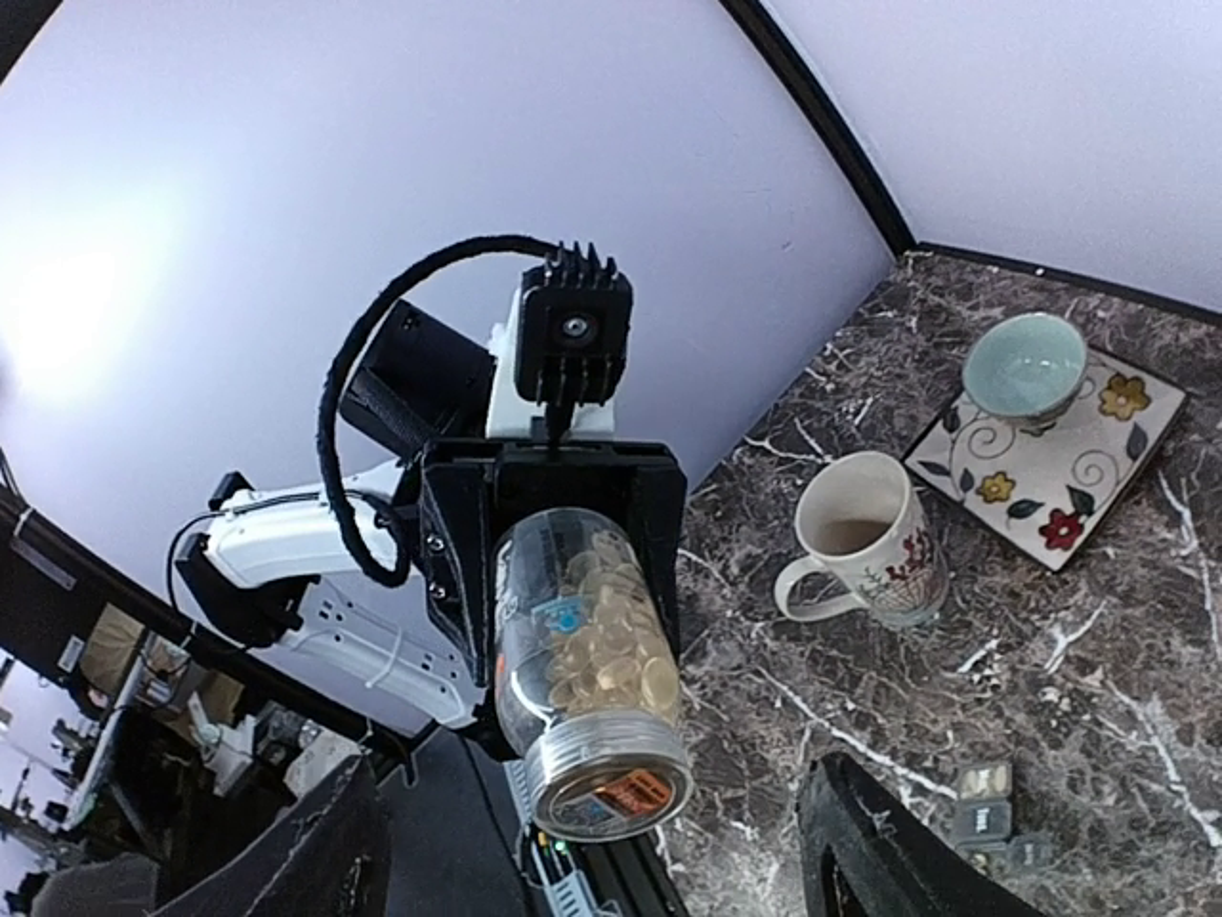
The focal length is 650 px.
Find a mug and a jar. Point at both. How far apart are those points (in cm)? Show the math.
Mug: pixel (846, 505), depth ≈ 48.7 cm
Jar: pixel (587, 673), depth ≈ 15.3 cm
Difference in the image plane ≈ 20.1 cm
Depth difference = 48.7 − 15.3 = 33.4 cm
Total distance = √(difference in the image plane² + depth difference²) = √(20.1² + 33.4²) = 39.0 cm
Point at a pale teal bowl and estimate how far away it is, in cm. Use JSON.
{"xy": [1024, 371], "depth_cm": 49.4}
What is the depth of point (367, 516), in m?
0.377
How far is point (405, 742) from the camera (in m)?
0.860
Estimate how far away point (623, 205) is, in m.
0.698
